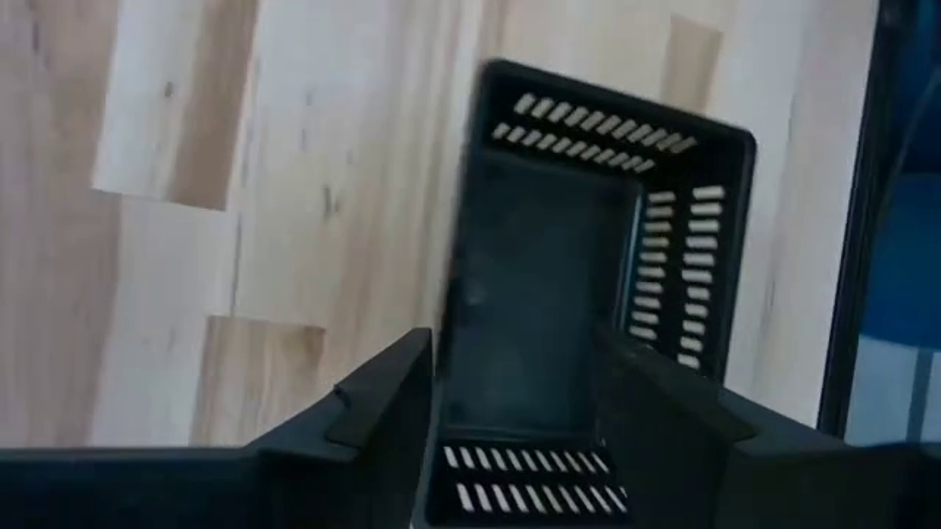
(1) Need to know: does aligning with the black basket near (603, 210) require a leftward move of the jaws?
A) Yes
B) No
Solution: B
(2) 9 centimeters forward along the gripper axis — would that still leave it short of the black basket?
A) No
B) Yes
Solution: B
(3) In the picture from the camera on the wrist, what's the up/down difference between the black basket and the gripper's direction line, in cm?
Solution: 0.5 centimeters up
